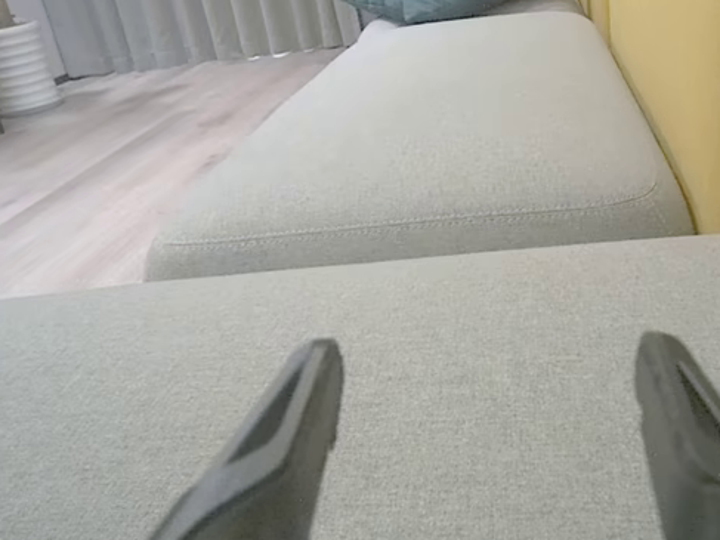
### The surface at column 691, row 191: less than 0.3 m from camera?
no

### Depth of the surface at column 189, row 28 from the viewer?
approximately 4.04 m

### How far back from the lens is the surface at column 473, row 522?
approximately 0.27 m

